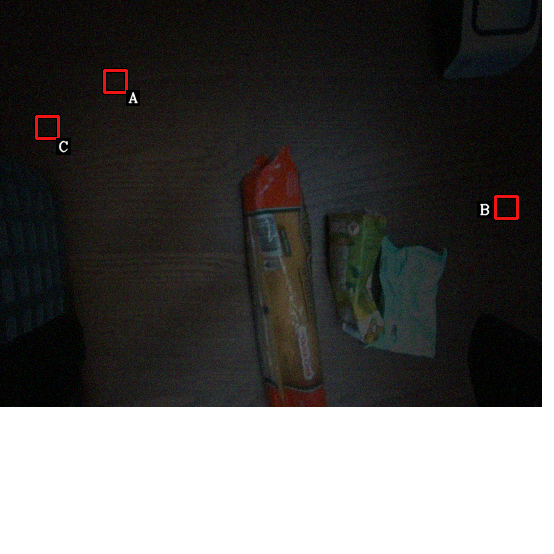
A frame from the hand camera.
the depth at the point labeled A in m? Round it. Approximately 0.43 m
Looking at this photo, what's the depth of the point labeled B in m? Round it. Approximately 0.45 m
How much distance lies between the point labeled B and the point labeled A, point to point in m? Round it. Approximately 0.50 m
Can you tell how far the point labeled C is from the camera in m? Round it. Approximately 0.42 m
